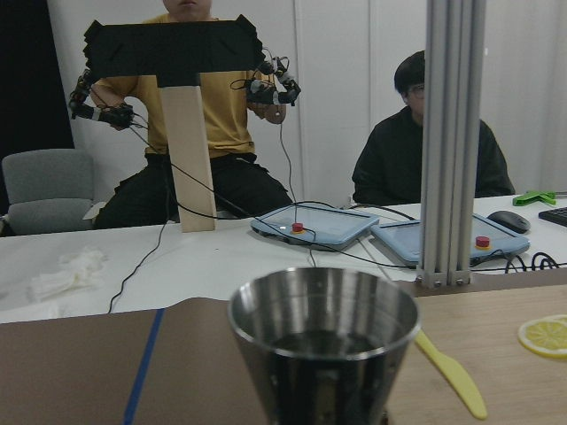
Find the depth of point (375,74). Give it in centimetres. 239.3 cm
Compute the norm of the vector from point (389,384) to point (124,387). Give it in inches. 12.4 in
